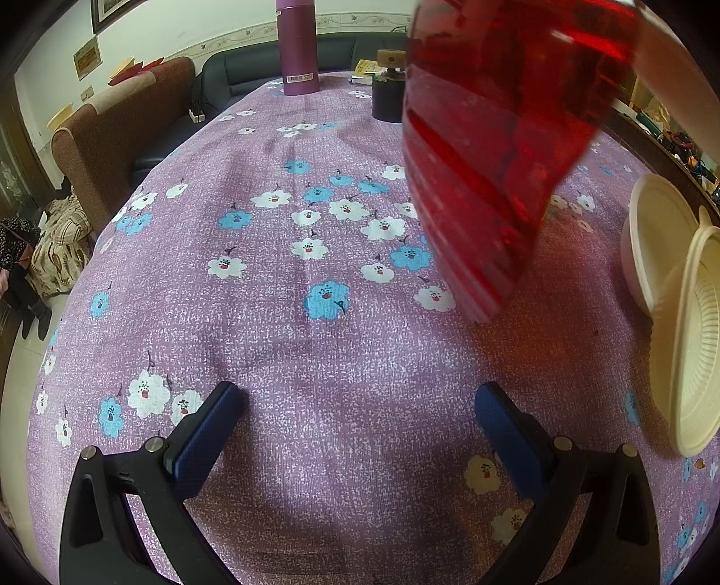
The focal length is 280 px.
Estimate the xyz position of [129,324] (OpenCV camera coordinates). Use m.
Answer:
(-0.133, 0.012, 0.119)

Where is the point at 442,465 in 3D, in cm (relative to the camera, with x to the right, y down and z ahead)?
(3.3, 6.4, 9.2)

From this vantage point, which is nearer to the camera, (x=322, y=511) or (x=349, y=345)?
(x=322, y=511)

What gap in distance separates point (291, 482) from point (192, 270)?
0.123 metres

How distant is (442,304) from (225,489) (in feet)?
0.435

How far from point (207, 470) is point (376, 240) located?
0.144m

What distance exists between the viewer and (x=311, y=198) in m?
0.184

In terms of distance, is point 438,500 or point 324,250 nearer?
point 438,500

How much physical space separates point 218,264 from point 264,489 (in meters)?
0.119

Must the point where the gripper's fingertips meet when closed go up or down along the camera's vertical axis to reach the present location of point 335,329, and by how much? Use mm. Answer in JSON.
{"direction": "up", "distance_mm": 23}

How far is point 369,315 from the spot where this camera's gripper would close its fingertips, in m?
0.029

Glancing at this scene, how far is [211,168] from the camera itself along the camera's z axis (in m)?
0.201

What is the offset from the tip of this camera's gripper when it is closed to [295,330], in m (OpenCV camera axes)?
(-0.029, -0.022, -0.007)

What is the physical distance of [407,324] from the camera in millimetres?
129

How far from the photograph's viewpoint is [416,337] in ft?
0.410

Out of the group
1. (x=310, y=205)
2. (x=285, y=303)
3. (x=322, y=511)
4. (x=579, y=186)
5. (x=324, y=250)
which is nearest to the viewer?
(x=322, y=511)

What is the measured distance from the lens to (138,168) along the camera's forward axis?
2.620 ft

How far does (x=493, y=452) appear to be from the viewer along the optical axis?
0.308 ft

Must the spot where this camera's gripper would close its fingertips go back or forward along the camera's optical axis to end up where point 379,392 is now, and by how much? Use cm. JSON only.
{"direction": "back", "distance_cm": 2.1}

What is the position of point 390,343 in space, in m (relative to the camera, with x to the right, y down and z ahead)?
(0.014, 0.018, 0.123)

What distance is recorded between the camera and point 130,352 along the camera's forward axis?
11.0 cm

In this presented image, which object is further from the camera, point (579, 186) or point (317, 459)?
point (579, 186)

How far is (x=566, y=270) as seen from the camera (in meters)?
0.150

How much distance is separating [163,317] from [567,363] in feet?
0.713

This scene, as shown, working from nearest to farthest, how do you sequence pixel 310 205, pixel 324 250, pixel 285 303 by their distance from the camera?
pixel 285 303 < pixel 324 250 < pixel 310 205

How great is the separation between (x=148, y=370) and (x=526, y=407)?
18.3cm

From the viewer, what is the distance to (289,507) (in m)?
0.082
